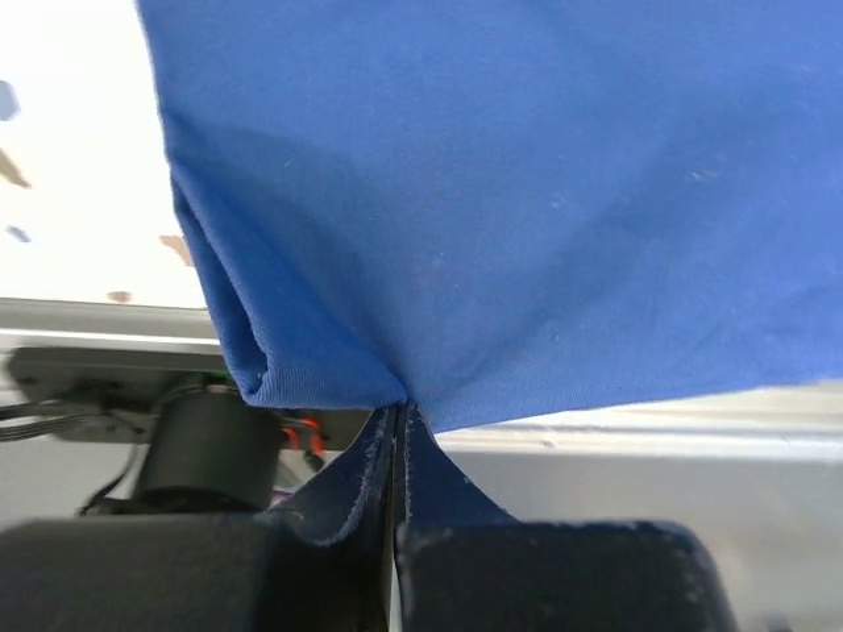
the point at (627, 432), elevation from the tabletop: 0.000 meters
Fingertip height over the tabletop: 0.084 meters
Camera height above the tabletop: 0.172 meters
